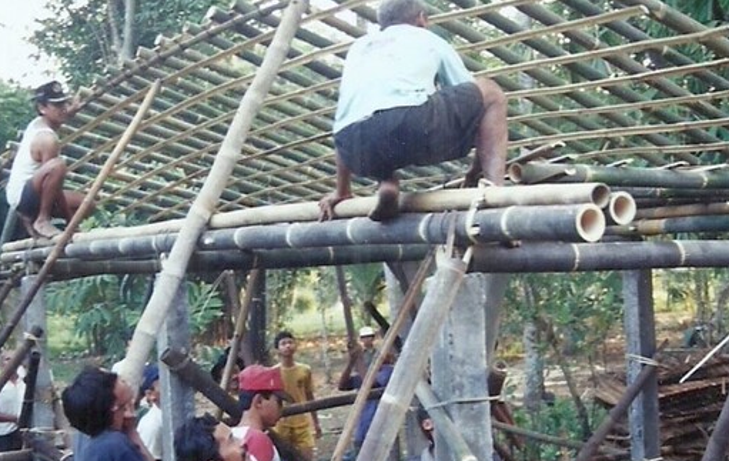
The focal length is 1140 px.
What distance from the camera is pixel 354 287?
54.3 feet

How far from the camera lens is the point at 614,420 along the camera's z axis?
5493mm

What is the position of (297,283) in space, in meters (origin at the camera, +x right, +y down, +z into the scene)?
(-1.16, 0.92, 19.78)

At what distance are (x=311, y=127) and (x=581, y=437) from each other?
6.47 m

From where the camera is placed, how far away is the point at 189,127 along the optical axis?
19.6ft

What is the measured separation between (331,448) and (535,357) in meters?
2.71

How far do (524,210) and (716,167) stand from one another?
2.30 m

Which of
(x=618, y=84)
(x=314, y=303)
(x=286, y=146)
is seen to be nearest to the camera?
(x=618, y=84)

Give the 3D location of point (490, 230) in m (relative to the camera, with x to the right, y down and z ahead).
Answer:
(0.36, 0.00, 3.28)

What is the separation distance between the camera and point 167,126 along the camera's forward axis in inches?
243

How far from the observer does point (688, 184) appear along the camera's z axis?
483 centimetres

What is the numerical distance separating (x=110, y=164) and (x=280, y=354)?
168 inches

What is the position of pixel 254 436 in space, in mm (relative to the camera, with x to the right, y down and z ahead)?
(-483, 904, 4991)

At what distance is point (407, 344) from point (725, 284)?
15.3m

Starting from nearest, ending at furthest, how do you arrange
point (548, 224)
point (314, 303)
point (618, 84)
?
point (548, 224) < point (618, 84) < point (314, 303)

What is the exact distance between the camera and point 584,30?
466 cm

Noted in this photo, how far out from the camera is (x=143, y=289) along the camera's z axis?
45.1 ft

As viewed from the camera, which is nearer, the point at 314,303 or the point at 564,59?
the point at 564,59

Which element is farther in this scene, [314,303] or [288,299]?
[314,303]

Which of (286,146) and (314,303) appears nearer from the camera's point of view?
(286,146)

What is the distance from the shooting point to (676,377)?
36.0 feet

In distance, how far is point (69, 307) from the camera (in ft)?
45.7

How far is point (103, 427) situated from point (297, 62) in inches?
65.9
